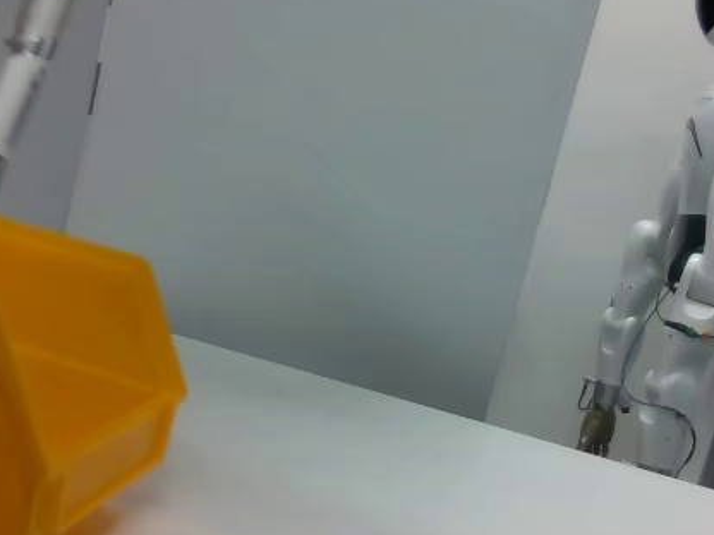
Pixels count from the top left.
Query: Say the depth of the surface at (206,300).
[A] 648 mm [B] 1292 mm [C] 915 mm
Result: C
Query: How far does the camera sit from the surface at (88,282)?
[A] 511 mm [B] 1789 mm [C] 956 mm
Result: A
Query: From the camera, how far is the surface at (577,285)?
[A] 11110 mm [B] 2542 mm [C] 5315 mm [D] 23226 mm
Result: B
Query: What's the depth of the surface at (210,450) in this frame?
[A] 618 mm [B] 350 mm [C] 198 mm
Result: A
Query: Tell me the distance from the viewpoint to the surface at (4,427).
[A] 613 mm [B] 386 mm
Result: B
